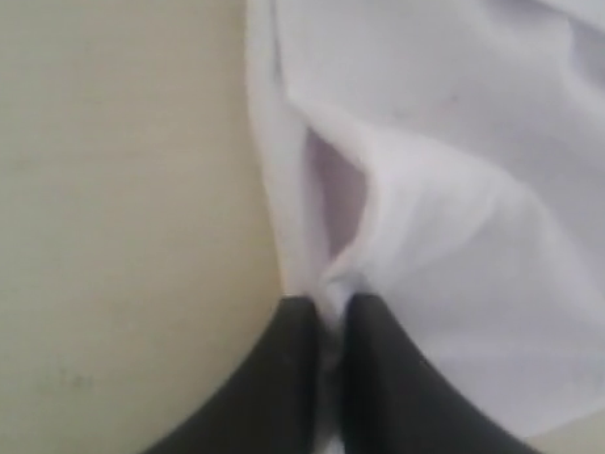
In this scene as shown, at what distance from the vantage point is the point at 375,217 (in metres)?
0.129

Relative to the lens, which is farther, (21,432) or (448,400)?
(21,432)

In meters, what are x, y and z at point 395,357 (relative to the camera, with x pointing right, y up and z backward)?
(0.014, -0.020, -0.099)

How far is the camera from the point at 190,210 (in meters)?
0.126

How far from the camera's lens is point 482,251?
0.139 meters

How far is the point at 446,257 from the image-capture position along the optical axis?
0.137m

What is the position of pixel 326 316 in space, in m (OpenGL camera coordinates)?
(0.005, -0.018, -0.128)

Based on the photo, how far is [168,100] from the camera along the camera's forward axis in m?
0.125

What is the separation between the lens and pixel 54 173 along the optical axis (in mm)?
120

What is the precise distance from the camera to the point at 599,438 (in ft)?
0.492

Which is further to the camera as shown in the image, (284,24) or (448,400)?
(284,24)

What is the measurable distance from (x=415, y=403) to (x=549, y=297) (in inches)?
2.86

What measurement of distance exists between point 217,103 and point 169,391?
0.056 m

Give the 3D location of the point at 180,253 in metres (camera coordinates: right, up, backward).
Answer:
(-0.023, -0.005, -0.126)

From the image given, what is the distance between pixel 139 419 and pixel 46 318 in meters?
0.025

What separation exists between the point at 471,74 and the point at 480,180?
2.3cm

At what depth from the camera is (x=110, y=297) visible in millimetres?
123

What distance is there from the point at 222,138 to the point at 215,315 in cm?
3.5

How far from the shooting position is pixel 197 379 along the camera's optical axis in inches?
4.99

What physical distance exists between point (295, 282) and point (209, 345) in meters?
0.021
